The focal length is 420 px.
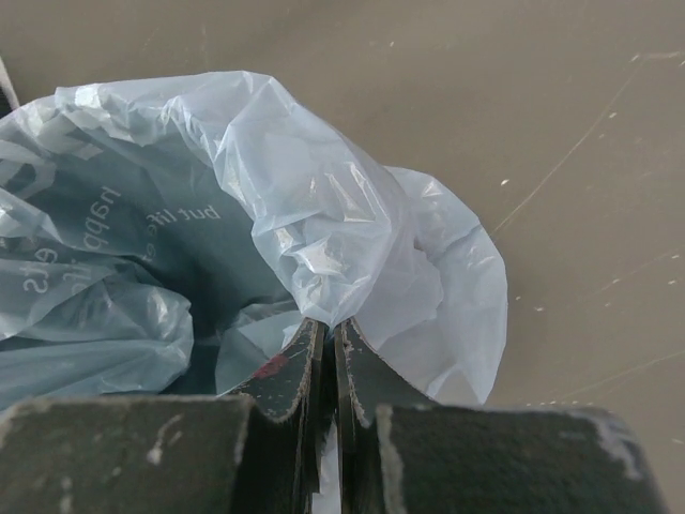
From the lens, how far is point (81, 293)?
22.2cm

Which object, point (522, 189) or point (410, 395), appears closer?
point (410, 395)

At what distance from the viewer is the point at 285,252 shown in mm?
133

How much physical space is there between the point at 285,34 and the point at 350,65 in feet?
0.250

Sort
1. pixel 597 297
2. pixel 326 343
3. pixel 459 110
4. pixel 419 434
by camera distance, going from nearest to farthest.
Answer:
pixel 419 434 < pixel 326 343 < pixel 597 297 < pixel 459 110

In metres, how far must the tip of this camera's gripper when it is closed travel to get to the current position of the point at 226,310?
0.165

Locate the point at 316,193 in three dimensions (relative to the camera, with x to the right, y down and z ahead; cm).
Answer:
(-0.8, -2.2, 13.6)

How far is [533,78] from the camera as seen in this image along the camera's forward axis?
14.66 inches

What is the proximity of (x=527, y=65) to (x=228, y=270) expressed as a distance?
1.046 feet

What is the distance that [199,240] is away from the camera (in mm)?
246

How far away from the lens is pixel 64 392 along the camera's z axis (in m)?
0.213

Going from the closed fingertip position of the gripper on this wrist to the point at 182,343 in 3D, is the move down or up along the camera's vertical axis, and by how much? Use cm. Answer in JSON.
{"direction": "down", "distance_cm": 3.0}

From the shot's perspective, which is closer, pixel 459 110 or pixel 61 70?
pixel 459 110

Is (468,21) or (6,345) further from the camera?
(468,21)

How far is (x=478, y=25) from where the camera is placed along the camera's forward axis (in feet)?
1.262

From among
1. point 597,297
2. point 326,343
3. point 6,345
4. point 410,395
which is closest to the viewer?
point 410,395

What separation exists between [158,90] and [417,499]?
0.547ft

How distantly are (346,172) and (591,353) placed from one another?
309 mm

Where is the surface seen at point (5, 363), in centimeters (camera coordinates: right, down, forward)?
(-15.8, 4.8, 19.4)

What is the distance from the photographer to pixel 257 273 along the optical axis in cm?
26.4

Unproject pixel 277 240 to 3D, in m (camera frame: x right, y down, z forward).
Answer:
(-0.020, -0.006, 0.132)

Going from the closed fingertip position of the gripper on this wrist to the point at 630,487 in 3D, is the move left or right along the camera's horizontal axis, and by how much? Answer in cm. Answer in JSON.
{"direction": "right", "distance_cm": 2.4}

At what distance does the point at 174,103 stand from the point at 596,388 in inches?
14.53

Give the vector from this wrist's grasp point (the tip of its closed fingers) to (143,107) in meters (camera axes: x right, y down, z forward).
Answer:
(-0.070, -0.077, 0.004)

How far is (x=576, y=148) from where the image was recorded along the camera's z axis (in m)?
0.362

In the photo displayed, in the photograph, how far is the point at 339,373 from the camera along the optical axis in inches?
3.52

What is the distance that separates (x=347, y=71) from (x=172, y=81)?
0.279m
